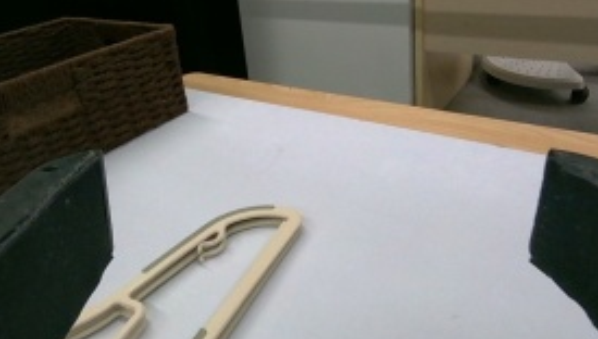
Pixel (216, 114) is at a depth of 24.3 inches.
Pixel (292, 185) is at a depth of 17.9 inches.
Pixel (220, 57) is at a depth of 64.2 inches.
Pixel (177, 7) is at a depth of 54.7 inches.
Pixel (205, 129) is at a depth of 22.9 inches.
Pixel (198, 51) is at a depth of 58.6 inches.
